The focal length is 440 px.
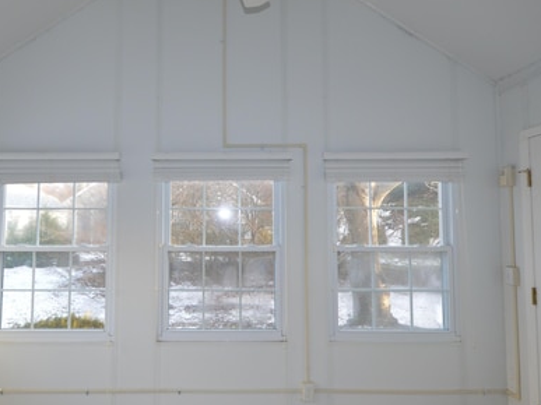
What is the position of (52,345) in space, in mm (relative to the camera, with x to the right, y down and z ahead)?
(-1472, 967, 2784)

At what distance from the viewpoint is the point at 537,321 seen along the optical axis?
2.95 m

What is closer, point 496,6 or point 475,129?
point 496,6

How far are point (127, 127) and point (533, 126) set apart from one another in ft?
8.56

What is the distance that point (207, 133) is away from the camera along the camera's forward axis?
3009 millimetres

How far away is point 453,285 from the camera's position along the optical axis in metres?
3.19

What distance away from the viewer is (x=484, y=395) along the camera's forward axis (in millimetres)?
3121

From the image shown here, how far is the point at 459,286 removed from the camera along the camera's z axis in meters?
3.17

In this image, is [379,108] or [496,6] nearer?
[496,6]

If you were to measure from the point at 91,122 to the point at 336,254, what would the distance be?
76.0 inches

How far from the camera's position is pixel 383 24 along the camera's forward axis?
320 cm

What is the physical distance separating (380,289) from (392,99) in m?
1.32

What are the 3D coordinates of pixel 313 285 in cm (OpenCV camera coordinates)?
(28, 57, 304)

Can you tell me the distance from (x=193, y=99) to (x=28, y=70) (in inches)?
46.4

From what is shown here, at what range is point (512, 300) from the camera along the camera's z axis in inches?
122

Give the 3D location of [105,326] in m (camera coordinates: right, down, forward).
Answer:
(-1.13, 0.85, 2.87)

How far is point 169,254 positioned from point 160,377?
822 mm

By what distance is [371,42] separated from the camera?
10.4ft

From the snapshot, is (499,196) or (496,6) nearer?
(496,6)

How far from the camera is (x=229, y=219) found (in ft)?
10.1

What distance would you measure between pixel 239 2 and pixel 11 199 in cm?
213
